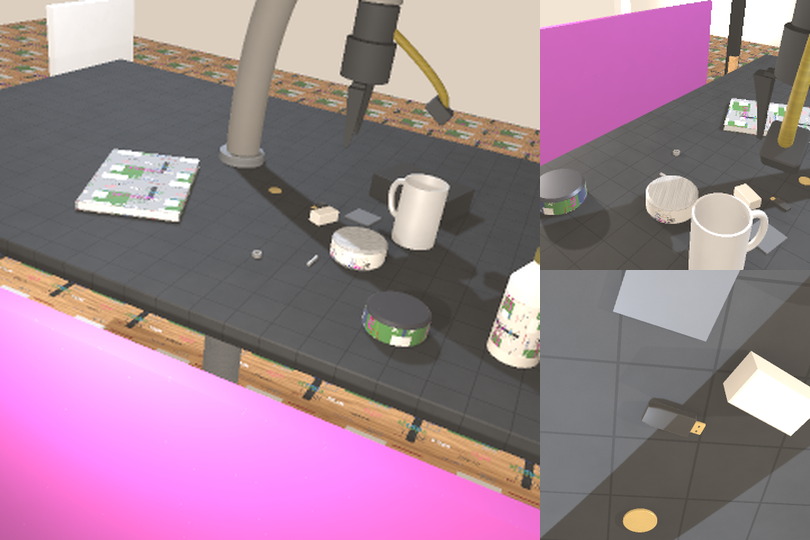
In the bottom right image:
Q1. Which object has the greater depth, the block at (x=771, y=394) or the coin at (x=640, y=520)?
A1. the coin

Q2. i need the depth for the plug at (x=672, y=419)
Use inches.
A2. 9.6 inches

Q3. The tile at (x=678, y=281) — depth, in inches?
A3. 7.8 inches

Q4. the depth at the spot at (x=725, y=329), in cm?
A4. 21.7 centimeters

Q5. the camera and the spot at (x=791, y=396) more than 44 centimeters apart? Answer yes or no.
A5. no

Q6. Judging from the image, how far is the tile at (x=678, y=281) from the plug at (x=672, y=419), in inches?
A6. 3.1 inches

